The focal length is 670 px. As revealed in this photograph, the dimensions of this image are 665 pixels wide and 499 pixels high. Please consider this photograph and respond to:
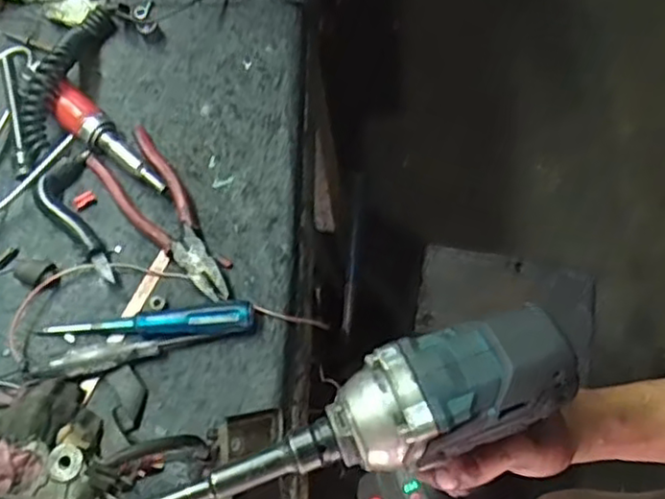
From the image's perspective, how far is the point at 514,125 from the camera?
1650 millimetres

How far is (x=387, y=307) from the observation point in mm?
1100

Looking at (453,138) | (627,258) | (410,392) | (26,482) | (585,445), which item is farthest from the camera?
(453,138)

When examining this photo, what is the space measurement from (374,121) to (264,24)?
36.30 inches

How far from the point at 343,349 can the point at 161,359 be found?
530 mm

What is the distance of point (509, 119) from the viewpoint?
1.65 m

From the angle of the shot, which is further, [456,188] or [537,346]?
[456,188]

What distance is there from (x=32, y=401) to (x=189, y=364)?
5.23 inches

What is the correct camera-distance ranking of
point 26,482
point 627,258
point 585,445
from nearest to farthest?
point 585,445 → point 26,482 → point 627,258

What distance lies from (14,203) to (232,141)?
0.22 metres

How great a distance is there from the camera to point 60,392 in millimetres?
574

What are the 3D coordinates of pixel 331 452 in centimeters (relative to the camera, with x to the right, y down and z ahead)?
(0.0, 10.5, 34.8)

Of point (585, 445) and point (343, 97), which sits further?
point (343, 97)

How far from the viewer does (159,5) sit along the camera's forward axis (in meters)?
0.75

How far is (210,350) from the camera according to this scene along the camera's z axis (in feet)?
2.00

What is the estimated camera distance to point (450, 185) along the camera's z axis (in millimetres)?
1733

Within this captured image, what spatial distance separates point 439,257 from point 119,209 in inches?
19.89

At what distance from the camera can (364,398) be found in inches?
13.51

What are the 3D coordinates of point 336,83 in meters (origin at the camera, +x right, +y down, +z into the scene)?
(0.009, -0.384, 1.563)

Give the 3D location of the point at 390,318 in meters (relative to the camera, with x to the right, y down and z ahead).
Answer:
(0.095, 0.113, 1.109)

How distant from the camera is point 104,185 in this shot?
669mm

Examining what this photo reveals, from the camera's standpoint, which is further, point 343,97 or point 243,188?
point 343,97

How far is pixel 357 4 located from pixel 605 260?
761 millimetres
